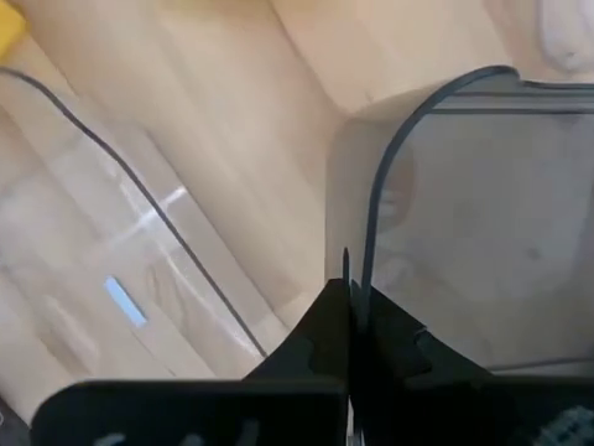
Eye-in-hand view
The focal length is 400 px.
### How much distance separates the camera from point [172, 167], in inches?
10.8 inches or so.

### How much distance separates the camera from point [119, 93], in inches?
10.5 inches or so.

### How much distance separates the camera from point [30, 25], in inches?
10.2 inches or so.

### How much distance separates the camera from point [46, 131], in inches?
10.7 inches or so.

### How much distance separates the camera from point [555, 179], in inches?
6.2 inches or so.

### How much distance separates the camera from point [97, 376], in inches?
12.0 inches or so.

